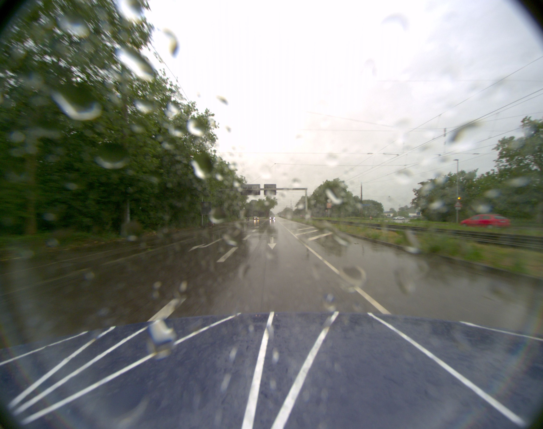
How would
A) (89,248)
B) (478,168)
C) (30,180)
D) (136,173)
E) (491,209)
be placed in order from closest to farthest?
(30,180), (89,248), (136,173), (491,209), (478,168)

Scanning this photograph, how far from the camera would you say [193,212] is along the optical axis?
2318 cm

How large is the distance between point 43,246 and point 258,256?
8690mm

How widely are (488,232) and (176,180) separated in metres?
22.4

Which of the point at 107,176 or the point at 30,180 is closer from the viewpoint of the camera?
the point at 30,180

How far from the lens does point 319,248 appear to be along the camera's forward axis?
9.34 meters

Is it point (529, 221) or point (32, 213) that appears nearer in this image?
point (32, 213)

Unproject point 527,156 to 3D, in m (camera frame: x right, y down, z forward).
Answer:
(32.83, -7.72, 24.55)

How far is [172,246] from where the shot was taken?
10.3 meters

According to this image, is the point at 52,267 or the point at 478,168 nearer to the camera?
the point at 52,267

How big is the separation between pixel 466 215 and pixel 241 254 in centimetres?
4775

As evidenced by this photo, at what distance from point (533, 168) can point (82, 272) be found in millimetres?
41171

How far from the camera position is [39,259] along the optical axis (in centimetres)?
718

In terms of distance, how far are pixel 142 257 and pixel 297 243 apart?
7557mm

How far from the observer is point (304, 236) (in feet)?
48.2

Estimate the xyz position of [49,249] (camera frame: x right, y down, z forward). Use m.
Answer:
(-9.14, 1.33, 7.82)

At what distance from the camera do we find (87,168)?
9.04m

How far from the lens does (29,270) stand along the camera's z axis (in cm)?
588

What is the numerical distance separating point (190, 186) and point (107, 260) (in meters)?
11.2

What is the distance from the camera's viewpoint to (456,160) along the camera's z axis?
29.6m

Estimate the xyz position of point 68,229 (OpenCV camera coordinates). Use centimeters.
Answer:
(-1018, 62, 951)

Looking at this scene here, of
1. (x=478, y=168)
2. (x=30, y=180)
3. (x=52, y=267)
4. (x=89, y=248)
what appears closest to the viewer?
(x=52, y=267)

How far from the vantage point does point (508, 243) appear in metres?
10.5
